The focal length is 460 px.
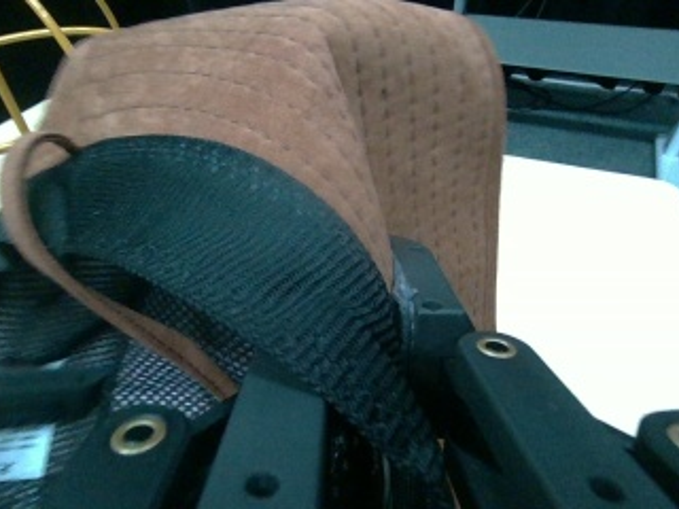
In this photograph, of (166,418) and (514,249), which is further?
(514,249)

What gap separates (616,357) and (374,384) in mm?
320

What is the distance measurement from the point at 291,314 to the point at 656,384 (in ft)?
1.084

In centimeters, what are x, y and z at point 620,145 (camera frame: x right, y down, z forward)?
(98.9, -38.6, 165.5)

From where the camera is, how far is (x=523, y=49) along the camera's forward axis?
64.78 inches

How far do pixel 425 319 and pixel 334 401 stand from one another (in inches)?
0.90

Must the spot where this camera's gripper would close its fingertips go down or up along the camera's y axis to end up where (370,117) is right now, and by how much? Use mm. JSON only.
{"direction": "up", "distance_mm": 44}

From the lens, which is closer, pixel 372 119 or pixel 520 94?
pixel 372 119

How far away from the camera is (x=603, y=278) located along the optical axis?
1.244ft

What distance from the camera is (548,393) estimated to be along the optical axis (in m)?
0.064

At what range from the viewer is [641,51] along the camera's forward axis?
1.498m

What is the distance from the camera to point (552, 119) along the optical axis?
1807 mm

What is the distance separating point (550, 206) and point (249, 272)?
437 mm

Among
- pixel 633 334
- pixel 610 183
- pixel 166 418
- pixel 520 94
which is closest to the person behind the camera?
pixel 166 418

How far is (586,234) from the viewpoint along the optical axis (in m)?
0.419

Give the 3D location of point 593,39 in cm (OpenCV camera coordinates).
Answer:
(83.1, -70.8, 153.7)

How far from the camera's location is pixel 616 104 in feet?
6.185

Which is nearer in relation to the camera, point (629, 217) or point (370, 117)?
point (370, 117)

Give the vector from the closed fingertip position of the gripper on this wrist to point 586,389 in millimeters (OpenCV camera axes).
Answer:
(157, 82, 195)

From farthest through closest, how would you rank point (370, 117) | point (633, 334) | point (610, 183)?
point (610, 183)
point (633, 334)
point (370, 117)

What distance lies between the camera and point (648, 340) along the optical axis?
13.20 inches

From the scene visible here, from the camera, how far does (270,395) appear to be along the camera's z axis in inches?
2.57

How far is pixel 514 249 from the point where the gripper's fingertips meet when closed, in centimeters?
32.9

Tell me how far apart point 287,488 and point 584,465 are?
0.107 ft

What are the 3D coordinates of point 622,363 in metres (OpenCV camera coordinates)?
(0.193, 0.075, 0.321)

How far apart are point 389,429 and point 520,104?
2070 mm

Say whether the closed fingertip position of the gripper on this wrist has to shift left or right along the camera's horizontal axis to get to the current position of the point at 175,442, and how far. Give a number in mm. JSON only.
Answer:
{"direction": "left", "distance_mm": 25}
